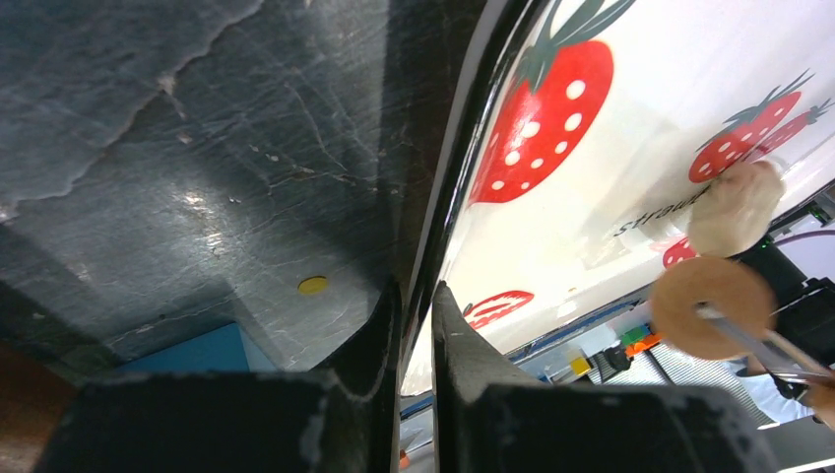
The approach depth from the fingertips to the dough at (735, 207) is about 6 cm.
The lateral correction needed for the dough at (735, 207) is to the right.
